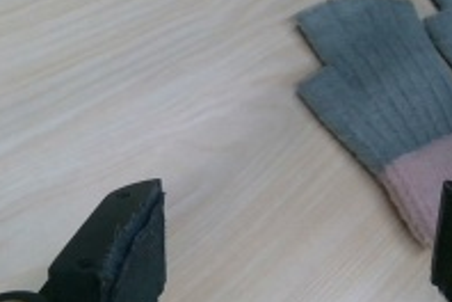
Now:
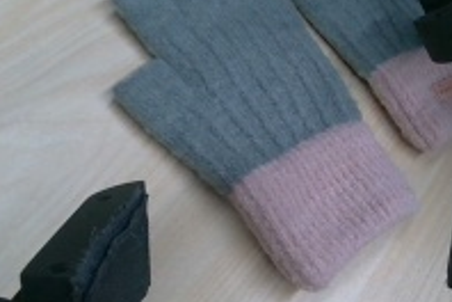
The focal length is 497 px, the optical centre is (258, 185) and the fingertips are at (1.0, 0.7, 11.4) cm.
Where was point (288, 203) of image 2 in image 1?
[425, 184]
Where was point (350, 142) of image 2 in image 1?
out of view
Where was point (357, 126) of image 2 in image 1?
out of view
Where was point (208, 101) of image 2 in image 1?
[366, 102]
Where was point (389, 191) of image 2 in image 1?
out of view
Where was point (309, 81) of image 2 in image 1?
[439, 94]
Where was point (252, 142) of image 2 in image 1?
[398, 136]
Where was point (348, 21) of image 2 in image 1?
out of view
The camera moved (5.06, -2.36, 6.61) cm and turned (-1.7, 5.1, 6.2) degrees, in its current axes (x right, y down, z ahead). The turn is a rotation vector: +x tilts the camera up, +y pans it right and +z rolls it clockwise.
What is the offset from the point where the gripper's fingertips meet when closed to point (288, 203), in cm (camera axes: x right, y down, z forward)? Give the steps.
In image 1: (425, 184)
Lens distortion: small
Corrected for the turn = (425, 184) rotated by (1.7, -5.1, -6.2) degrees = (375, 154)
Disparity in x = 375 - 288 = 87 px
Pixels from centre = 375 - 258 = 117 px
Depth = (focal length · move right - pixels from centre · move ahead) / disparity = (497 · 5.06 - 117 · 6.61) / 87 = (2514.82 - 773.37) / 87 = 1741.45 / 87 = 20.0 cm
Right of the camera = (x - centre x) · depth / focal length = (288 - 258) · 20.0 / 497 = 1.2 cm
Down from the camera = (y - centre y) · depth / focal length = (203 - 185) · 20.0 / 497 = 0.7 cm
From the fingertips = (right, down, depth) - fingertips = (1.2, 0.7, 20.0) - (1.0, 0.7, 11.4) = (0.2, 0.0, 8.6) cm
If I closed now, would that point be between the fingertips? no
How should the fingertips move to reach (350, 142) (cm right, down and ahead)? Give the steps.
In image 1: out of view, so can't triangulate
Depth by eye ≈ 22.6 cm
Right of the camera = (x - centre x) · depth / focal length = (350 - 258) · 22.6 / 497 = 4.2 cm
Down from the camera = (y - centre y) · depth / focal length = (142 - 185) · 22.6 / 497 = -2.0 cm
From the fingertips = (right, down, depth) - fingertips = (4.2, -2.0, 22.6) - (1.0, 0.7, 11.4) = (3.2, -2.7, 11.2) cm
If I closed now, would that point be between the fingertips? no
